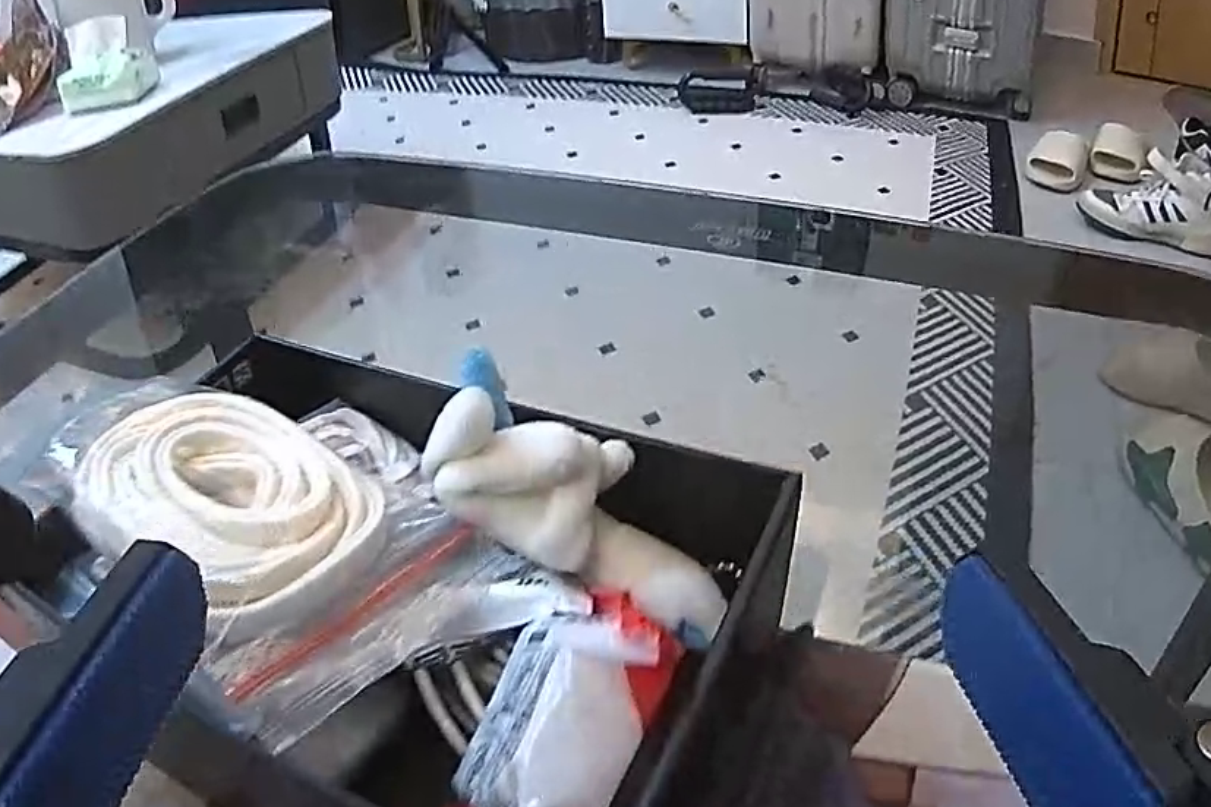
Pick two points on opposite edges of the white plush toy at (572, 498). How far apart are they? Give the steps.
Real span ≈ 7.5 cm
Edge pixels: (434, 427), (695, 561)
Apparent span = √((695 - 434)² + (561 - 427)²) = 293 px
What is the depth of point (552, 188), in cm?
54.6
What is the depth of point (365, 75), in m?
2.29
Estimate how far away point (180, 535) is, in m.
0.18
